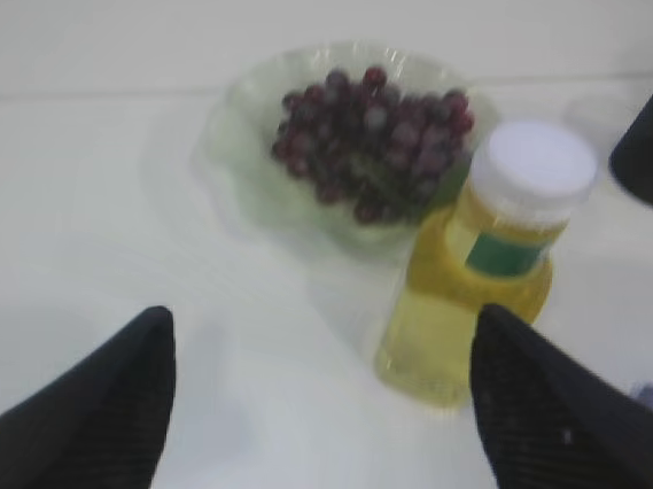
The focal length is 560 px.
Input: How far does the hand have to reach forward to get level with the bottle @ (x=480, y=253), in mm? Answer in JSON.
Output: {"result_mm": 105}
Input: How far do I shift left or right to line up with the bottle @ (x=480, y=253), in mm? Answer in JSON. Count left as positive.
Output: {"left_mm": -65}
